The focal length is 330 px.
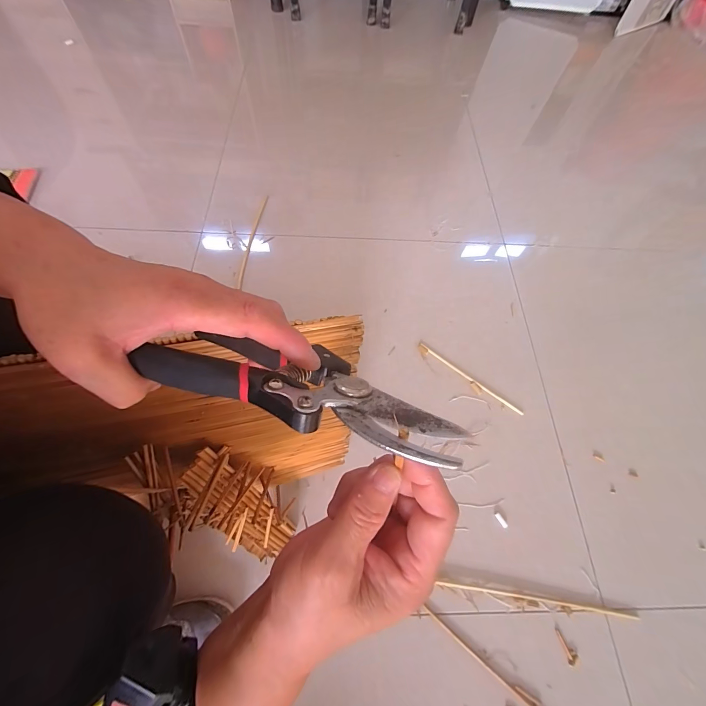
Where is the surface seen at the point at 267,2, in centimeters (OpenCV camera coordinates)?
(-38.4, -157.1, 149.7)

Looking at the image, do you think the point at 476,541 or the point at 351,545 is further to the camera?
the point at 476,541

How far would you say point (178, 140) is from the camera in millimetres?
2086

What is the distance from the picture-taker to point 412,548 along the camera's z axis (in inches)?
6.50

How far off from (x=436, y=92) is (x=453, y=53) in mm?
160

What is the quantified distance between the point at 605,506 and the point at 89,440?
2.643ft

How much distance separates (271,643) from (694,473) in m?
0.860

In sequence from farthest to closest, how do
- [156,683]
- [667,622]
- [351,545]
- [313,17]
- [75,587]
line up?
1. [313,17]
2. [667,622]
3. [75,587]
4. [156,683]
5. [351,545]

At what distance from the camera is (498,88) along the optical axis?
5.816 ft

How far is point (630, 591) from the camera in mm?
553

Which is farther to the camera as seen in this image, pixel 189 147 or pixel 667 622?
pixel 189 147

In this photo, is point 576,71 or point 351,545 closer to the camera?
point 351,545

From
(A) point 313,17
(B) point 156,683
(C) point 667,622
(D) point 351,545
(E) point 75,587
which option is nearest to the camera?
(D) point 351,545

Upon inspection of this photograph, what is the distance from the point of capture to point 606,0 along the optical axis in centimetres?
152.5

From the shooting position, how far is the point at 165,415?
0.340 m

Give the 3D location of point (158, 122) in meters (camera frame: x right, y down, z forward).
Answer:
(-1.168, -1.389, 2.008)

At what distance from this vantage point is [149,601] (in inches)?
9.42

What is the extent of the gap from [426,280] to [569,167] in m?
2.107

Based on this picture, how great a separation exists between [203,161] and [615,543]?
2657 mm

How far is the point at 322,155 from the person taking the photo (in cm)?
207.6

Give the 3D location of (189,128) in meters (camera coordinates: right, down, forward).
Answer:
(-1.001, -1.374, 2.038)

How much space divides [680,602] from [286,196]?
267.9 centimetres

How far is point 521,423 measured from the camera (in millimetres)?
673
